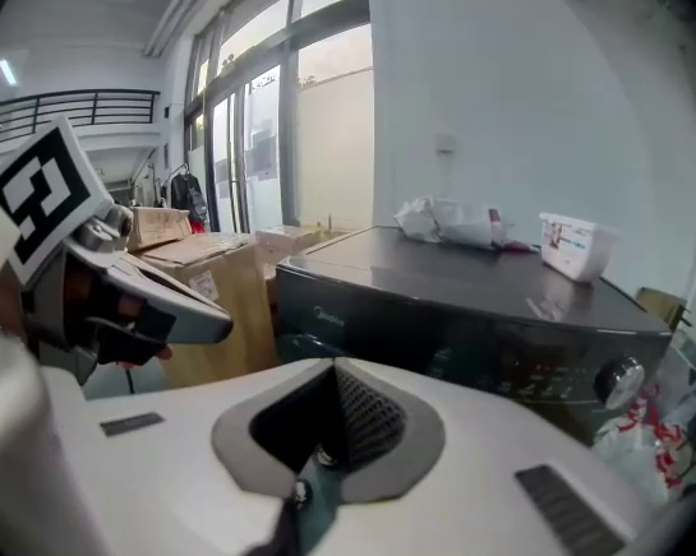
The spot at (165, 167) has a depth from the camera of 2.30 meters.
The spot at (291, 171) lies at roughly 1.58 meters from the camera.
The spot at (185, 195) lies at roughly 1.89 meters from the camera.
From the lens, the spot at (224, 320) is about 0.12 meters away.
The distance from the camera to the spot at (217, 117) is 1.76 meters.
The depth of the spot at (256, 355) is 0.73 meters.
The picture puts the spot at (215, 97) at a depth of 1.63 meters.
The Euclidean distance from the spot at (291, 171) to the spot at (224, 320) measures 1.83 meters.
